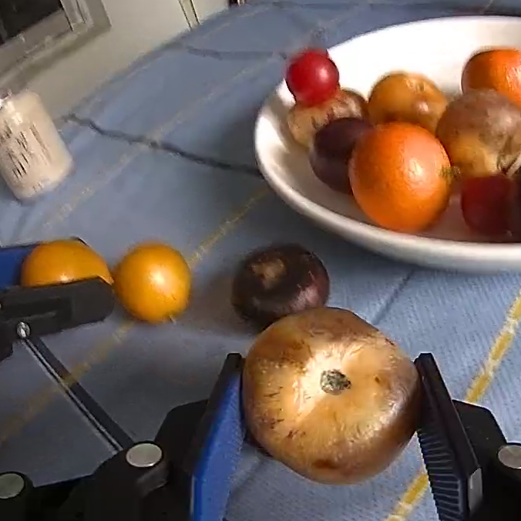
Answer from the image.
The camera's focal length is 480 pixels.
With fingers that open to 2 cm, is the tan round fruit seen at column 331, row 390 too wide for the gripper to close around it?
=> Yep.
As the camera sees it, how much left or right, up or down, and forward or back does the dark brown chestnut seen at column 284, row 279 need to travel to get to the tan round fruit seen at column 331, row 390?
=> 1.9 cm right, 2.0 cm down, 8.1 cm back.
